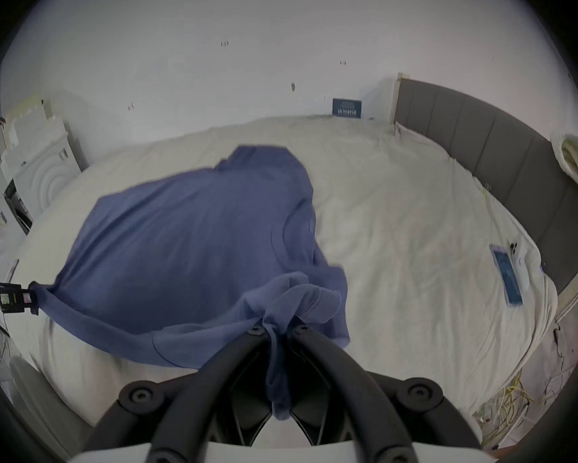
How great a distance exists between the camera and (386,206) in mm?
353

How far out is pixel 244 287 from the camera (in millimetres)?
247

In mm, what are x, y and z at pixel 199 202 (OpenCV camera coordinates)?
(-190, -62, 371)

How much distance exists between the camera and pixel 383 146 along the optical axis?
573 millimetres

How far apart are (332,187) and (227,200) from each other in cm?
22.5

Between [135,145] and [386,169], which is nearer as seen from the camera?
[386,169]

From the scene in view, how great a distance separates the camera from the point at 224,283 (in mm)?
250

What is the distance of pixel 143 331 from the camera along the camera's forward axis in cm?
18.9

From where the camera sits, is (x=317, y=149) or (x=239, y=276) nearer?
(x=239, y=276)

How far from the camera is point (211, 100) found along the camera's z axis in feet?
2.710

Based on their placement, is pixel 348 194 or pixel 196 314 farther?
pixel 348 194

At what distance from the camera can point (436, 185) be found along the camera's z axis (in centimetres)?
40.7

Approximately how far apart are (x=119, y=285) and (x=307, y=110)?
3.650 ft

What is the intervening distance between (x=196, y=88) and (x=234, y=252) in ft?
3.359

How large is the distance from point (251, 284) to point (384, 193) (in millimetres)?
333

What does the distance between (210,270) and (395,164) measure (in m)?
0.543

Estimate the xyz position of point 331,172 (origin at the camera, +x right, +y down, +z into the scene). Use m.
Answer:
(0.104, -0.141, 0.440)

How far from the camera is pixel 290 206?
35.0 cm

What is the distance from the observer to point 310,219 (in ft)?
1.020

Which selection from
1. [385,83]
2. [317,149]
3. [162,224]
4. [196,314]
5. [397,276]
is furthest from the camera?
[385,83]

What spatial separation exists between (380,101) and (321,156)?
82.2cm

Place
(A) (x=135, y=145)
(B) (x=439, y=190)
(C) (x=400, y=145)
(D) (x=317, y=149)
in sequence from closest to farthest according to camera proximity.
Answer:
1. (B) (x=439, y=190)
2. (D) (x=317, y=149)
3. (C) (x=400, y=145)
4. (A) (x=135, y=145)

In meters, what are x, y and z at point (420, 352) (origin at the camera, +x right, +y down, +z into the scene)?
(0.172, 0.154, 0.175)
